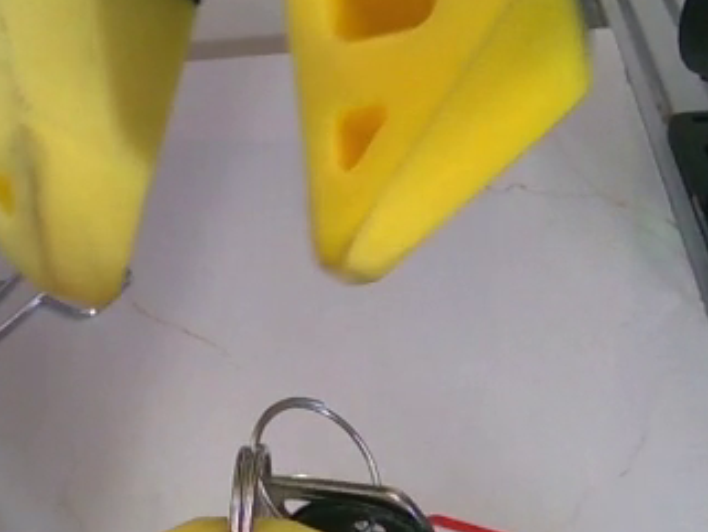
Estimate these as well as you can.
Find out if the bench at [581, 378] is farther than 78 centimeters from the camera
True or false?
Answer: False
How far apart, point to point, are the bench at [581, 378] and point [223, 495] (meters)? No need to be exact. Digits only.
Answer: 0.15
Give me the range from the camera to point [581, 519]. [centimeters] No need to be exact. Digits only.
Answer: 32
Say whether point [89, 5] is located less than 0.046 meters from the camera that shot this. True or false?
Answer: False
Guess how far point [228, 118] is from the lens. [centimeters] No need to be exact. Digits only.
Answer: 59
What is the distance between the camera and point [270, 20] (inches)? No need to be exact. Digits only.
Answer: 28
